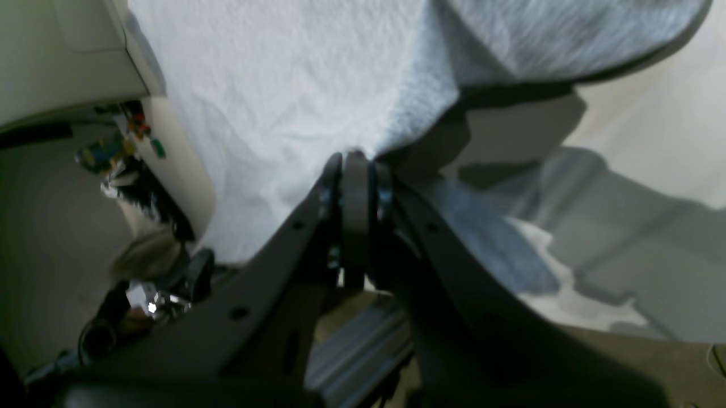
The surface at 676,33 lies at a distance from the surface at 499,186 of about 9.4 centimetres.
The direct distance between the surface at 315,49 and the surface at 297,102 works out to 5.8 centimetres.
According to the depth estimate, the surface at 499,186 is 18.1 centimetres from the camera.
